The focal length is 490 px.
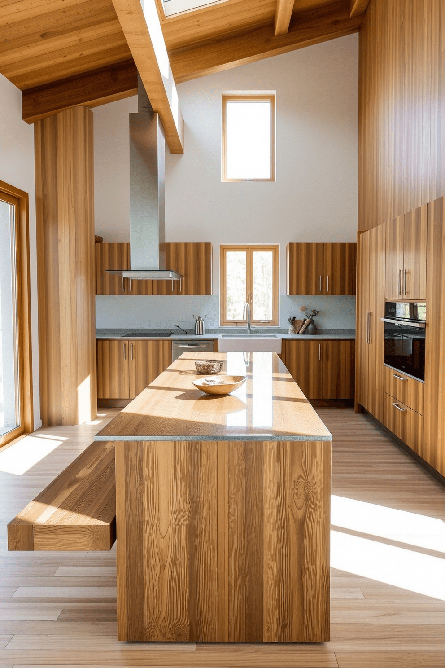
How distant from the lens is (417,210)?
3.77 metres

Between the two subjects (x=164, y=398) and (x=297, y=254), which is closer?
(x=164, y=398)

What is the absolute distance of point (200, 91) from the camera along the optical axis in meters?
6.29

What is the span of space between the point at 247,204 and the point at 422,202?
2.77 meters

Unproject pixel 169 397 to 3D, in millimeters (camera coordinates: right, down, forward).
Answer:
(-262, 314, 2426)

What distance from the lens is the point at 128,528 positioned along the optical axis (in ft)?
6.00

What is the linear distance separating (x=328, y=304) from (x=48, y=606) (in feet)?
16.6

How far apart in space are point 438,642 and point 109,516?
1.35m

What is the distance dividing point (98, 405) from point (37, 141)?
10.1 ft

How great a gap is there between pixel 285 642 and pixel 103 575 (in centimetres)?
97

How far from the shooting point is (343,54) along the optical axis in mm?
6219

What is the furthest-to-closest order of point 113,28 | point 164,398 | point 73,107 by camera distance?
point 73,107 → point 113,28 → point 164,398

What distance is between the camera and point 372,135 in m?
5.45

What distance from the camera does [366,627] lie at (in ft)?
6.48

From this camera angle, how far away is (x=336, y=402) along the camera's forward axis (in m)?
6.04

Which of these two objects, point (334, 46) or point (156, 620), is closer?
point (156, 620)

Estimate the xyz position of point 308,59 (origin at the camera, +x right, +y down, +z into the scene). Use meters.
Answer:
(1.10, -3.50, 6.23)

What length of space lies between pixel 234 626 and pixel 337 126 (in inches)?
235

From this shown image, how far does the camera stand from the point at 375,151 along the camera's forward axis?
17.5ft

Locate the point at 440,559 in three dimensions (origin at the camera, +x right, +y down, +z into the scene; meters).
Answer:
(1.12, 1.15, 2.50)

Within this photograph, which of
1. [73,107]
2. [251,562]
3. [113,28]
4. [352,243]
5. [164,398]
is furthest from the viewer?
[352,243]

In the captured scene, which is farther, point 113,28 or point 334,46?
point 334,46

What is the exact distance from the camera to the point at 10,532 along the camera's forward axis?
1.79 m
